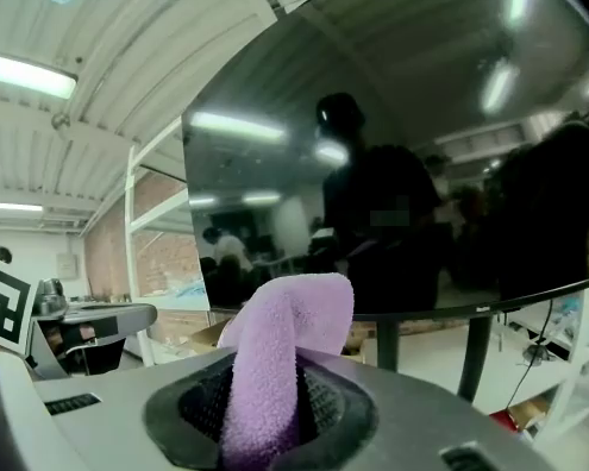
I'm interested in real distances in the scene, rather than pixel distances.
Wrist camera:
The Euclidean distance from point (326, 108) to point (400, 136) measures 140 millimetres.
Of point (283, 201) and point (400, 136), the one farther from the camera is point (283, 201).
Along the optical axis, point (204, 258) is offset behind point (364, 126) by 236 millimetres.
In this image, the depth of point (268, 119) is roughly 371 millimetres.
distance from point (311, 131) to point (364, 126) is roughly 98 millimetres
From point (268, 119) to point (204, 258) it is 430 millimetres.
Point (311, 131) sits 325 millimetres from the camera.
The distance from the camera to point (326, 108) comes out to 306 millimetres.
